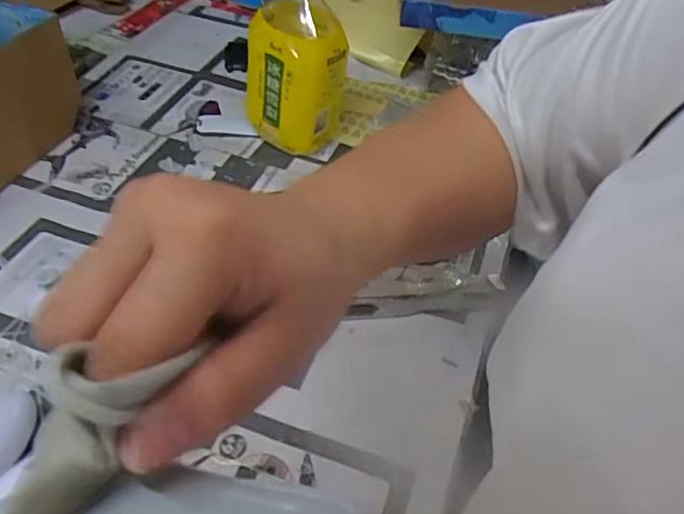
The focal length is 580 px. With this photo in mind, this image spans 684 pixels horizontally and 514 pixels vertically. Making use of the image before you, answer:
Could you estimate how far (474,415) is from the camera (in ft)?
1.49

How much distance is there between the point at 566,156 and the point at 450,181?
59mm

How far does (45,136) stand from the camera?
27.30 inches

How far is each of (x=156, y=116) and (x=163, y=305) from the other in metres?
0.62

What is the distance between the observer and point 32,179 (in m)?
0.63

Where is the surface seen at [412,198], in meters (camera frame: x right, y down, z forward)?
(0.029, -0.024, 0.238)

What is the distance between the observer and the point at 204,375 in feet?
0.46

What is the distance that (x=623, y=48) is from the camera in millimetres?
230

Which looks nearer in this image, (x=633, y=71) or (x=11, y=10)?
(x=633, y=71)

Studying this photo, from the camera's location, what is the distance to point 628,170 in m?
0.21

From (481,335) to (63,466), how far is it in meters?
0.41

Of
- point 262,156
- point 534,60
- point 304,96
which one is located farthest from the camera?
point 262,156

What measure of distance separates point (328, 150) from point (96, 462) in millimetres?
574

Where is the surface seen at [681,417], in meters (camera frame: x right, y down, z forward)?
(0.086, 0.040, 0.146)

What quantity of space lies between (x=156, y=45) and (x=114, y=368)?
778mm

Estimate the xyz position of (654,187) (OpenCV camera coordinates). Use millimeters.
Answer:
(106, -23, 192)

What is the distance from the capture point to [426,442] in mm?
441

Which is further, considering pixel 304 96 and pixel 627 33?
pixel 304 96

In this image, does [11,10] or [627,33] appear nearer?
[627,33]

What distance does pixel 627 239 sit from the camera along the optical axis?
6.97 inches

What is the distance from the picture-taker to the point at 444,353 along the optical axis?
492mm

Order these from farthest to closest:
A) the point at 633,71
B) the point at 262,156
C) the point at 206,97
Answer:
the point at 206,97 → the point at 262,156 → the point at 633,71

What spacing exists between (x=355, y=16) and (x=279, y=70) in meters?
0.30
